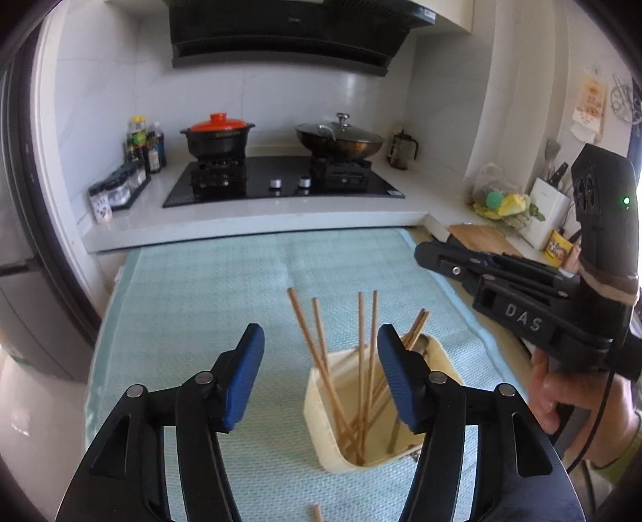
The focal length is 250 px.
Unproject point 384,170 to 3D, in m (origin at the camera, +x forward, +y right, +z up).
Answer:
(1.023, 0.295, 0.427)

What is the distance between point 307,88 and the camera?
2.849 feet

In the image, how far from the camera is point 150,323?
37.0 centimetres

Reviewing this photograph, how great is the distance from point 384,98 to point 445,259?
1163 mm

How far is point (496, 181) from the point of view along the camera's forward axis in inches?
28.26

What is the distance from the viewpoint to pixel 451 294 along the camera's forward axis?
1.728 ft

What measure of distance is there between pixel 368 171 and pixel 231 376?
0.869 meters

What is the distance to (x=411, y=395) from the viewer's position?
73mm

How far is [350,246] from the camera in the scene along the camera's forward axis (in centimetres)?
61.9

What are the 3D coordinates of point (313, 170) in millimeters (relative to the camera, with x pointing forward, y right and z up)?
(863, -21, 347)

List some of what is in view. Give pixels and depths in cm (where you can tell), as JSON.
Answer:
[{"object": "metal utensil", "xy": [421, 344], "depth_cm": 27.6}, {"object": "red-lidded pot", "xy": [219, 137], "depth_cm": 62.7}, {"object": "cream utensil holder", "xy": [321, 434]}, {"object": "lidded wok", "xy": [341, 139], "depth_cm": 67.5}, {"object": "teal mat", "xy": [193, 305], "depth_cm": 41.9}, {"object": "black hob", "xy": [281, 181], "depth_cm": 75.1}]

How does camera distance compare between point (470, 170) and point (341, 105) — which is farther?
point (341, 105)

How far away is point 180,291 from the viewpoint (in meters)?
0.440

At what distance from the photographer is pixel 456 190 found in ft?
2.724

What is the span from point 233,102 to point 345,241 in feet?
2.531

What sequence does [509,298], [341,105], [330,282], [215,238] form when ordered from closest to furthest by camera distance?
1. [509,298]
2. [330,282]
3. [215,238]
4. [341,105]

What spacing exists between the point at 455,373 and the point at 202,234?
0.585 meters
